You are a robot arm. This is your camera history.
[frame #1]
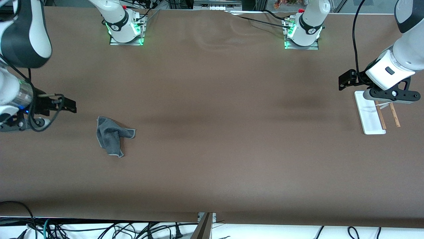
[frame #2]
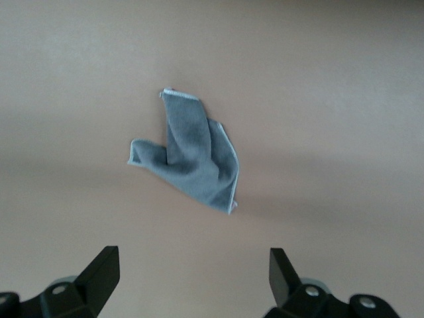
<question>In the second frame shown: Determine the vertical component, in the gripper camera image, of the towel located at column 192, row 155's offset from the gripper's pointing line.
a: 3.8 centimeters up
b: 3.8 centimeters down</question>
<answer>a: 3.8 centimeters up</answer>
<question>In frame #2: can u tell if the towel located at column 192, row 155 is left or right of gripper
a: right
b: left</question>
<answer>b: left</answer>
